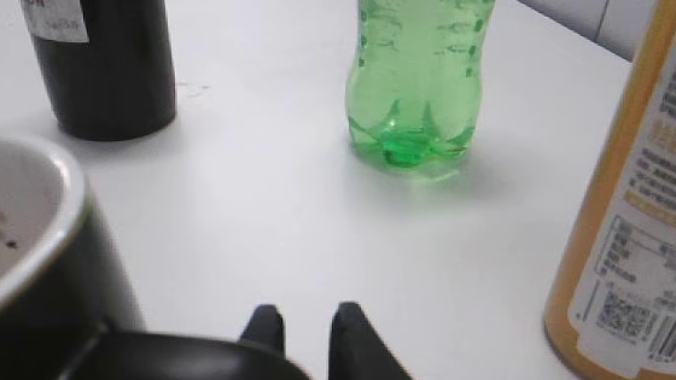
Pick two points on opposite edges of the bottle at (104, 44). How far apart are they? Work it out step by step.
Physical span ≈ 5.9 cm
Edge pixels: (37, 54), (167, 36)
Span in pixels = √((167 - 37)² + (54 - 36)²) = 131 px
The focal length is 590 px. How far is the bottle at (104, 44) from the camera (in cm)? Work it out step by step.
Distance = focal length · physical span / span in pixels = 590 · 5.9 / 131 = 26.6 cm
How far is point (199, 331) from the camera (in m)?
0.190
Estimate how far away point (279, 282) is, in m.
0.207
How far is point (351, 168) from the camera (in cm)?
26.6
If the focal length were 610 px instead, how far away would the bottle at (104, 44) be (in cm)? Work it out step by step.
Distance = focal length · physical span / span in pixels = 610 · 5.9 / 131 = 27.5 cm
